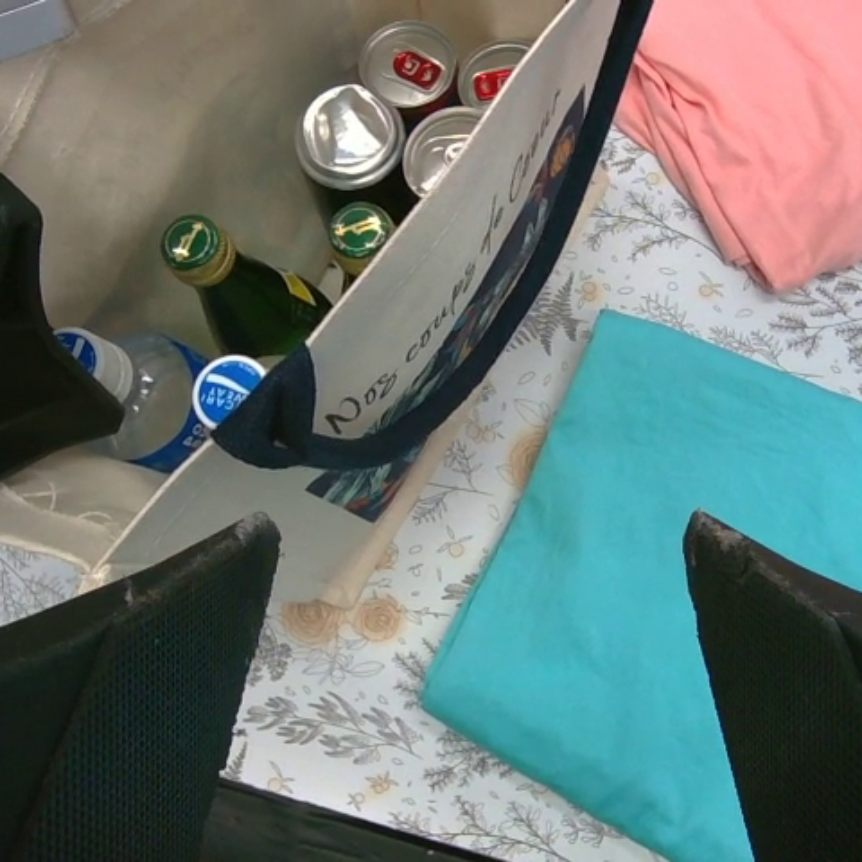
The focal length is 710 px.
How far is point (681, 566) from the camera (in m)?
0.41
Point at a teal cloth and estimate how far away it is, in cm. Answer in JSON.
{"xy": [568, 665], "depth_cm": 40.3}
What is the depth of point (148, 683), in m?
0.09
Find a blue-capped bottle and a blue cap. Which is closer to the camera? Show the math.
Blue-capped bottle: at (149, 369), depth ≈ 29.6 cm
Blue cap: at (228, 378), depth ≈ 25.6 cm
Comparison: 25.6 < 29.6
Closer to the camera: blue cap
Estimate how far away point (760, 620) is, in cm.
10.6
